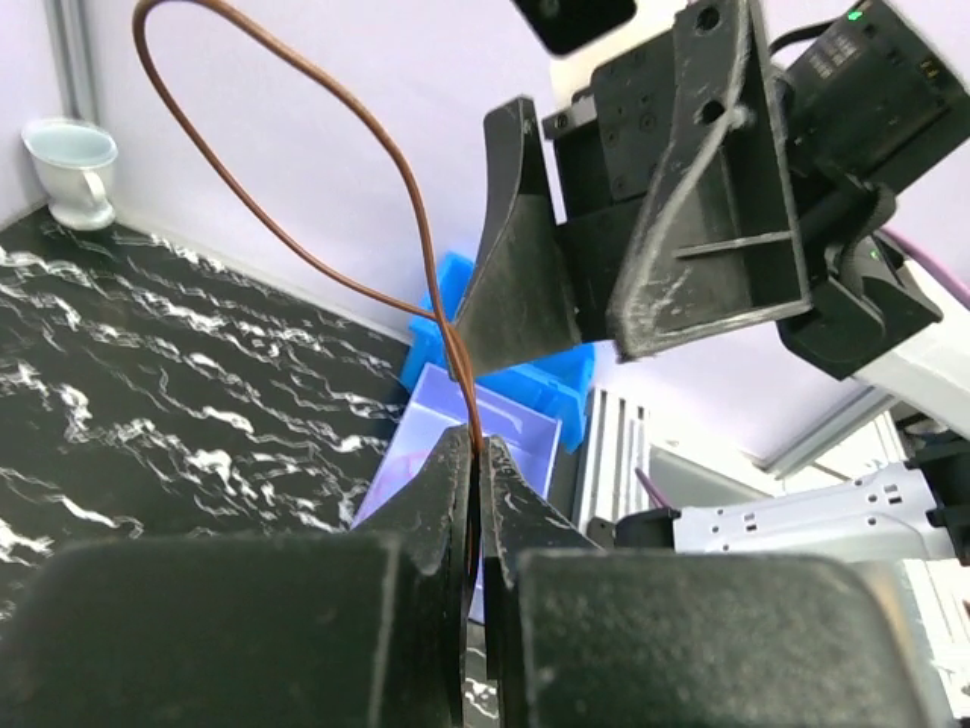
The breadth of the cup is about 87mm.
